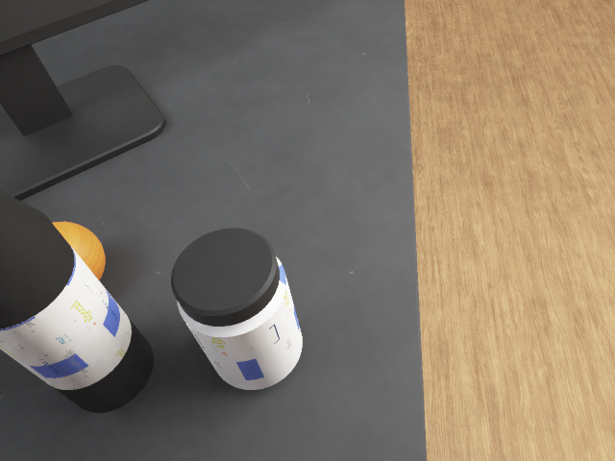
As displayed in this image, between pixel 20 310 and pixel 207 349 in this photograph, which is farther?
pixel 207 349

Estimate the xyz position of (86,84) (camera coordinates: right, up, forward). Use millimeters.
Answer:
(-265, 176, 572)

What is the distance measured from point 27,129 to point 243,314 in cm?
40.9

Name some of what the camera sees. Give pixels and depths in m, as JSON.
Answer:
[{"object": "jar", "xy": [238, 306], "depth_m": 0.241}]

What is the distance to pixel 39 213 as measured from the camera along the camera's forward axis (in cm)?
23.7

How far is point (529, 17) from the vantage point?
2.030m

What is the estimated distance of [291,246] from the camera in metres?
0.388

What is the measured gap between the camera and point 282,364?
29.9 cm

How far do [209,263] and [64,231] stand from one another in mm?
157

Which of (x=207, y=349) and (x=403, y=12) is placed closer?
(x=207, y=349)

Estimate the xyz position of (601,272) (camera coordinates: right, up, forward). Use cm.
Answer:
(74.7, -10.6, 121.2)

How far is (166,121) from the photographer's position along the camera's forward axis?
1.707 ft

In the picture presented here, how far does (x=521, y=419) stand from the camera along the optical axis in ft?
3.317

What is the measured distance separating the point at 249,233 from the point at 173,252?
0.152 meters

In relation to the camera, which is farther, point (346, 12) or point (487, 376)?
point (487, 376)

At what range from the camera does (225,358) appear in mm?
274

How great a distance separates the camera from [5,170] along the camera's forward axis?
0.482m

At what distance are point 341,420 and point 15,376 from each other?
235mm
